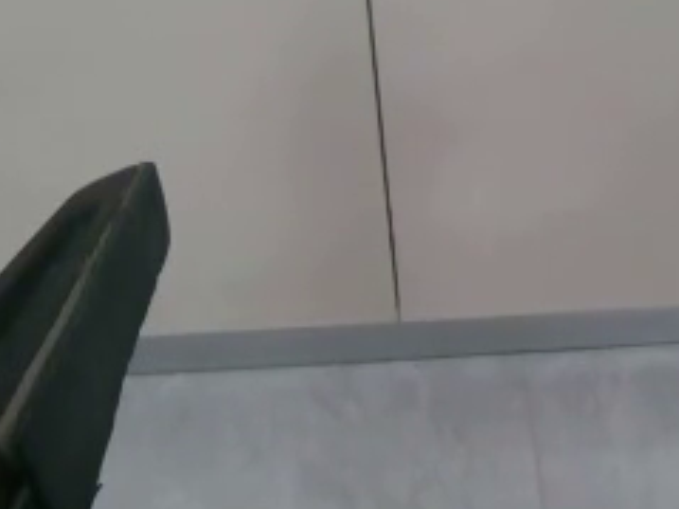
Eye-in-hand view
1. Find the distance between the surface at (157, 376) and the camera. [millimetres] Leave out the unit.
1062
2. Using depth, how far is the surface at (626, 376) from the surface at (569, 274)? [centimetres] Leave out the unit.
17.7
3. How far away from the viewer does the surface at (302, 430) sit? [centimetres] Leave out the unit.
99.3
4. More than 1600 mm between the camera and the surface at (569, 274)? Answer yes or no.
No.
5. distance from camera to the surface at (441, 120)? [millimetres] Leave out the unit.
760
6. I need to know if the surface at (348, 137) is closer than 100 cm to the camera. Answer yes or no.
Yes.
